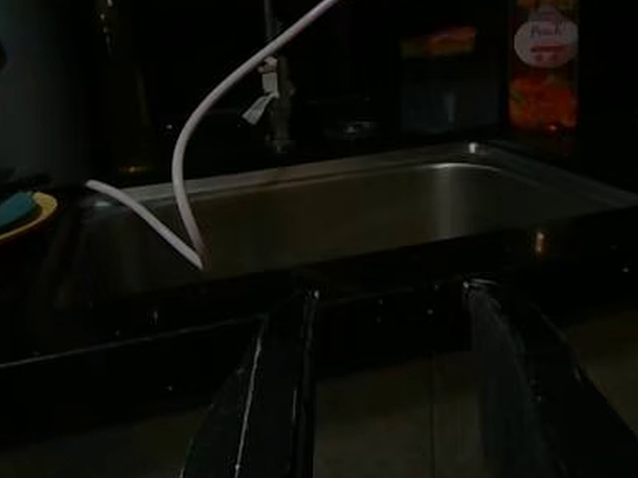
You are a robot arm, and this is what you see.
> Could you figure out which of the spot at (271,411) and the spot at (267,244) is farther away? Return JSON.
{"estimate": "spot at (267,244)"}
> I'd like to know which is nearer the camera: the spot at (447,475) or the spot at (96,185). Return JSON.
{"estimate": "spot at (447,475)"}
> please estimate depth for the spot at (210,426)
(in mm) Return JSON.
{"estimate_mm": 78}
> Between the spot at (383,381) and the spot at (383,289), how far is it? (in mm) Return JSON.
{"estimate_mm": 79}
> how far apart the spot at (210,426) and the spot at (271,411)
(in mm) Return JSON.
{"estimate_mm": 8}
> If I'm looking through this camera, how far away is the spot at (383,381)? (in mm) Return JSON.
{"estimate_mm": 478}
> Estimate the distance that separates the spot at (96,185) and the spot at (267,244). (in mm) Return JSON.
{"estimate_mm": 225}
